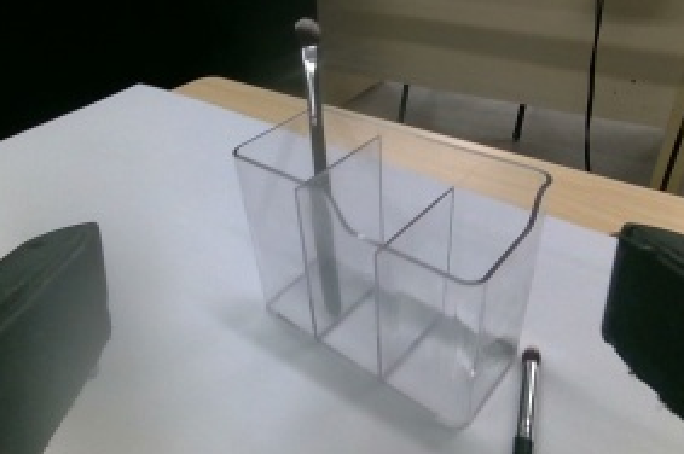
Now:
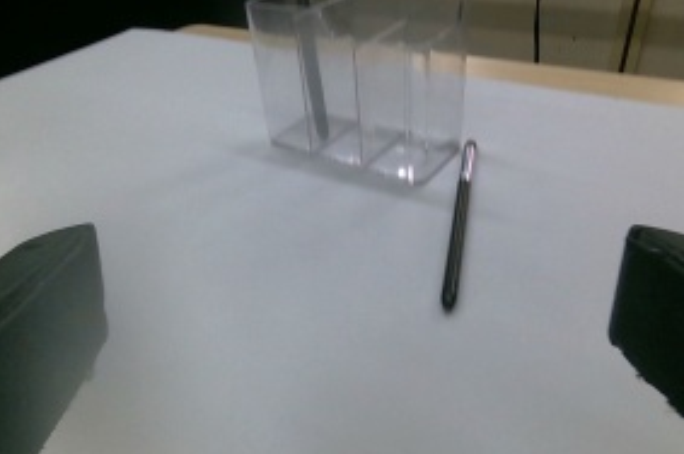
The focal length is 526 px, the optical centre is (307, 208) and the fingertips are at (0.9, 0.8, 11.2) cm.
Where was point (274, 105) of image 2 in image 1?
[268, 246]
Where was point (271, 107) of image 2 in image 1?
[265, 250]
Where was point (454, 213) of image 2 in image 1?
out of view
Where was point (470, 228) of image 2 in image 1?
out of view
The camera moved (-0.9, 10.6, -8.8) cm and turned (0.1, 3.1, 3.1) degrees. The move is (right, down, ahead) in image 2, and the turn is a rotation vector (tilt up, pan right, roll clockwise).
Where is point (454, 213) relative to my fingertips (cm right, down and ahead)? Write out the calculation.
Match in image 1: out of view, so can't triangulate
Estimated depth ≈ 28.5 cm
Right of the camera = (x − centre x) × depth / focal length = (454 − 307) × 28.5 / 526 = 8.0 cm
Down from the camera = (y − centre y) × depth / focal length = (213 − 208) × 28.5 / 526 = 0.3 cm
From the fingertips = (right, down, depth) − fingertips = (8.0, 0.3, 28.5) − (0.9, 0.8, 11.2) = (7.1, -0.5, 17.3) cm
Is that point where the fingertips would close? no
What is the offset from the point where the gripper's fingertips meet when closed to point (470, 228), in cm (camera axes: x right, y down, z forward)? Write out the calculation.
Match in image 1: out of view, so can't triangulate
Estimated depth ≈ 28.0 cm
Right of the camera = (x − centre x) × depth / focal length = (470 − 307) × 28.0 / 526 = 8.7 cm
Down from the camera = (y − centre y) × depth / focal length = (228 − 208) × 28.0 / 526 = 1.1 cm
From the fingertips = (right, down, depth) − fingertips = (8.7, 1.1, 28.0) − (0.9, 0.8, 11.2) = (7.8, 0.3, 16.8) cm
Is that point where the fingertips would close? no
